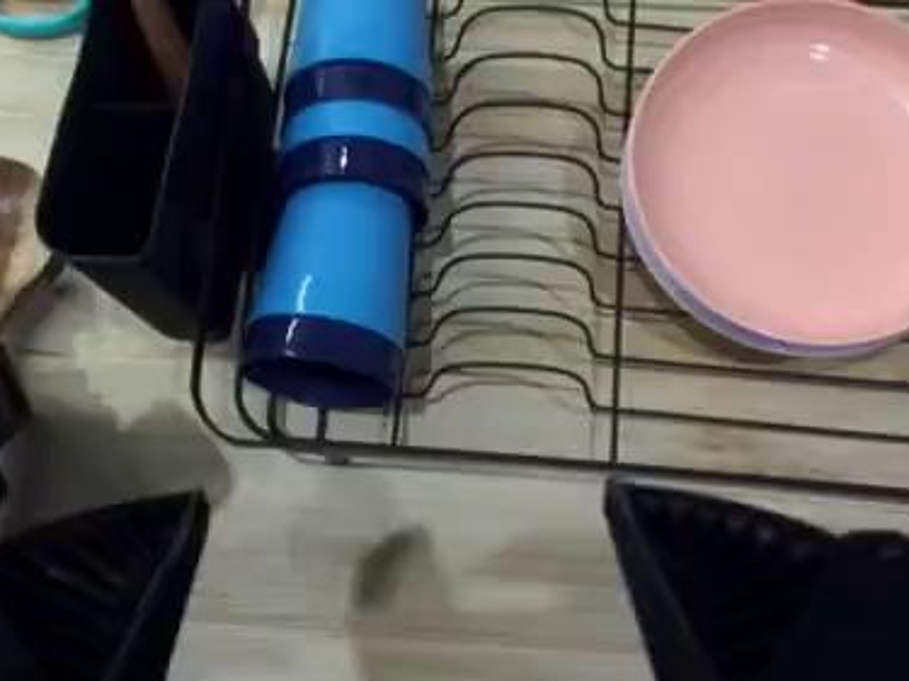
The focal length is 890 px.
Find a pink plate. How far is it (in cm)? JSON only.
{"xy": [810, 146], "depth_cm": 44.7}
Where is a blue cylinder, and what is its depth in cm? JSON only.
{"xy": [330, 301], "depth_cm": 38.4}
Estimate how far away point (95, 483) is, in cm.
47.0
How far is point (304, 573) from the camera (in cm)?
45.6
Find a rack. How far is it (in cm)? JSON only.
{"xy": [568, 376], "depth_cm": 46.9}
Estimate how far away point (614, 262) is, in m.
0.479
